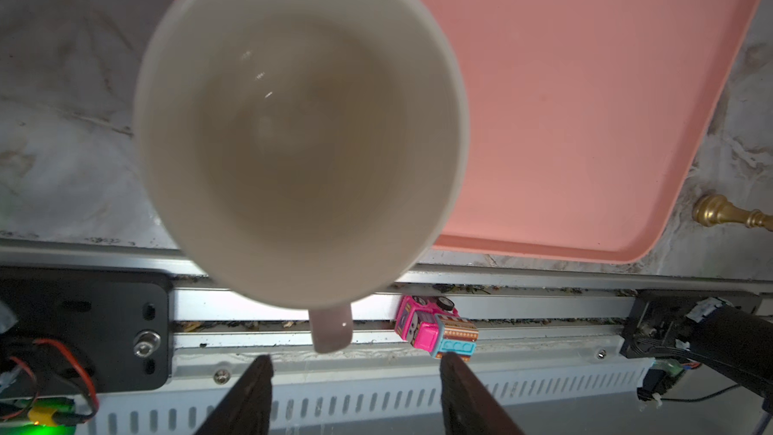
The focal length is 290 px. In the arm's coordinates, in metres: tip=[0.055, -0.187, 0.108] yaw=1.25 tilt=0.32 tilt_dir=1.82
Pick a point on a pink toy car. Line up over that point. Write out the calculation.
Pink toy car: pixel (435, 329)
Spot straight below the gripper: (343, 349)
Error right in the picture ≈ 0.078 m
Error up in the picture ≈ -0.052 m (measured in the arm's xy plane; from this camera angle, the point appears above the landing spot)
Picture right, in the arm's axes = (cos(yaw), sin(yaw)) = (cos(1.25), sin(1.25)) = (0.315, 0.949)
Picture up, in the arm's axes = (-sin(yaw), cos(yaw)) = (-0.949, 0.315)
Move = error right × picture right + error up × picture up = 0.078 × (0.315, 0.949) + (-0.052) × (-0.949, 0.315) = (0.074, 0.058) m
Target = tip + move = (0.055, -0.187) + (0.074, 0.058) = (0.129, -0.129) m
Distance to move = √(0.074² + 0.058²) = 0.094 m
Lined up already (within 0.02 m)? 0.094 ≥ 0.02, so no
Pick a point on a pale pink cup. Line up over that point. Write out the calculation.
Pale pink cup: pixel (300, 124)
Spot straight below the gripper: (343, 349)
Error right in the picture ≈ -0.004 m
Error up in the picture ≈ 0.071 m
Picture right, in the arm's axes = (cos(yaw), sin(yaw)) = (cos(1.25), sin(1.25)) = (0.315, 0.949)
Picture up, in the arm's axes = (-sin(yaw), cos(yaw)) = (-0.949, 0.315)
Move = error right × picture right + error up × picture up = -0.004 × (0.315, 0.949) + 0.071 × (-0.949, 0.315) = (-0.069, 0.019) m
Target = tip + move = (0.055, -0.187) + (-0.069, 0.019) = (-0.014, -0.168) m
Distance to move = √((-0.069)² + 0.019²) = 0.072 m
Lined up already (within 0.02 m)? 0.072 ≥ 0.02, so no
